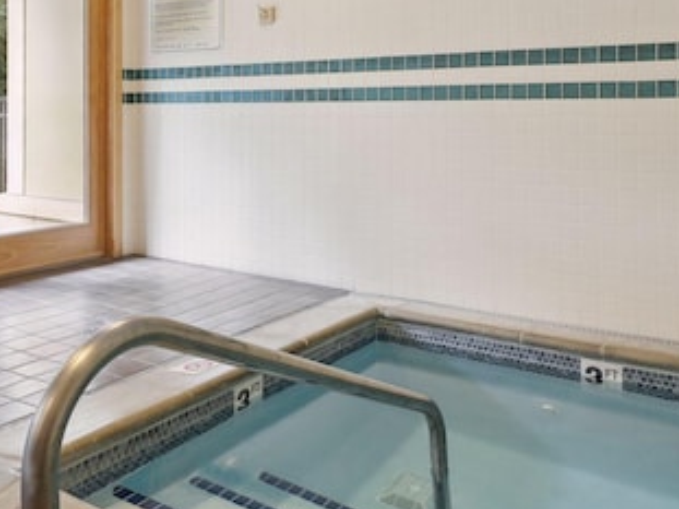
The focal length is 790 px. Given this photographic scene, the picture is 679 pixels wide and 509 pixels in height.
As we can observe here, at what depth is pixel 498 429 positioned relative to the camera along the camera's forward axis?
9.51 feet

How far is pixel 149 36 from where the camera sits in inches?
191

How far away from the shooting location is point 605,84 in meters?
3.34

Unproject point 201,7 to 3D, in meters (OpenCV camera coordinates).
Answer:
(-0.80, -1.42, 4.60)

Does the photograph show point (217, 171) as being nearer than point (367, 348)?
No

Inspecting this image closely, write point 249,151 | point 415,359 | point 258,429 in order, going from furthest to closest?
point 249,151
point 415,359
point 258,429

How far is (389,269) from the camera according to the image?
3991 mm

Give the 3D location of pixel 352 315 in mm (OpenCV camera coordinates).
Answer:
(58, 279, 3554)

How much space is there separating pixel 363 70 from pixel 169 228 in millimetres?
1639

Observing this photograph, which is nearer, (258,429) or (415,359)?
(258,429)

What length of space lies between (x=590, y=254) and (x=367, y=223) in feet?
3.73

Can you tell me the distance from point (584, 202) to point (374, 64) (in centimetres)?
126

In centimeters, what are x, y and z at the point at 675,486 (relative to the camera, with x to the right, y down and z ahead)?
(104, 72, 244)

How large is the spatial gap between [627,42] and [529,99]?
17.9 inches

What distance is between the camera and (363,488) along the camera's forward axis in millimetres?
2401

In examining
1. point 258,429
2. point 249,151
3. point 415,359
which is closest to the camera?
point 258,429

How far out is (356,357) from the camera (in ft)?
11.5

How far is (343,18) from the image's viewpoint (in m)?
4.06

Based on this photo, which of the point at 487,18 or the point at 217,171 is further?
the point at 217,171

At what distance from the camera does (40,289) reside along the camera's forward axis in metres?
4.04

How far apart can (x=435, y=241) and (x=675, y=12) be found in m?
1.40

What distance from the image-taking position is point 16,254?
4.38m

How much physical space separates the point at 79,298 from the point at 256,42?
1691mm
